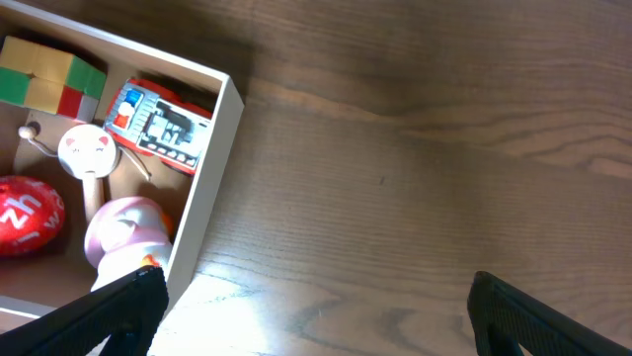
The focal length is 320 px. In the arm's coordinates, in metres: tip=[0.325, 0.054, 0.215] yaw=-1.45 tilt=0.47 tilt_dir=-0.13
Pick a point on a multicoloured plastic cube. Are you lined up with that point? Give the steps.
Multicoloured plastic cube: pixel (51, 83)
Spot straight below the gripper: (285, 218)
Gap right in the image ~ -0.183 m
Gap up in the image ~ 0.110 m
Image right, in the arm's axes = (cos(yaw), sin(yaw)) = (cos(-1.45), sin(-1.45)) = (0.121, -0.993)
Image up, in the arm's axes = (-sin(yaw), cos(yaw)) = (0.993, 0.121)
Move = gap right * image right + gap up * image up = -0.183 * (0.121, -0.993) + 0.110 * (0.993, 0.121) = (0.087, 0.195) m
Goal = tip + move = (0.325, 0.054) + (0.087, 0.195) = (0.412, 0.249) m
Distance to move = sqrt(0.087**2 + 0.195**2) = 0.214 m
Lined up (within 0.02 m)? 0.214 >= 0.02, so no
